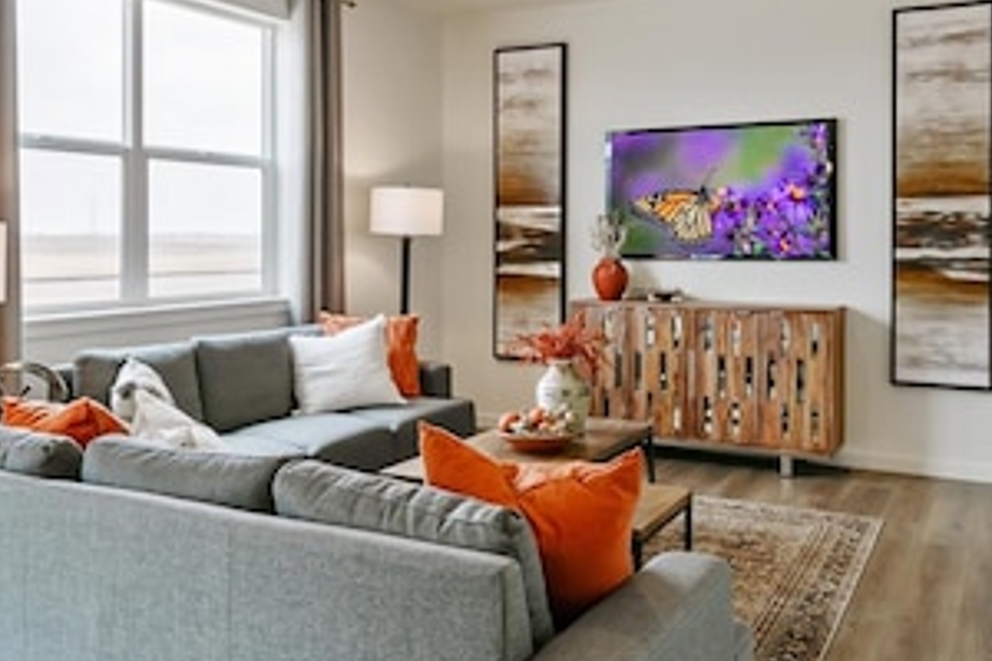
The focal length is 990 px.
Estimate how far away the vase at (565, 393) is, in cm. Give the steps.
Edges: (569, 359), (569, 435)
Physical size ≈ 26.9 cm
Size in pixels = 435 − 359 = 76 px
Depth = focal length × physical size ÷ size in pixels = 990 × 26.9 ÷ 76 = 350.4 cm
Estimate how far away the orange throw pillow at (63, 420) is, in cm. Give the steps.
Edges: (0, 422), (125, 424)
Physical size ≈ 29.6 cm
Size in pixels = √((125 − 0)² + (424 − 422)²) = 125 px
Depth = focal length × physical size ÷ size in pixels = 990 × 29.6 ÷ 125 = 234.4 cm
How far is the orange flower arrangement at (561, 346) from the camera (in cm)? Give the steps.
Edges: (520, 336), (604, 356)
Physical size ≈ 30.9 cm
Size in pixels = √((604 − 520)² + (356 − 336)²) = 86 px
Depth = focal length × physical size ÷ size in pixels = 990 × 30.9 ÷ 86 = 355.7 cm
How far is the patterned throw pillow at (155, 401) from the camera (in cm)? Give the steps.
Edges: (127, 359), (217, 450)
Physical size ≈ 37.2 cm
Size in pixels = √((217 − 127)² + (450 − 359)²) = 128 px
Depth = focal length × physical size ÷ size in pixels = 990 × 37.2 ÷ 128 = 287.7 cm
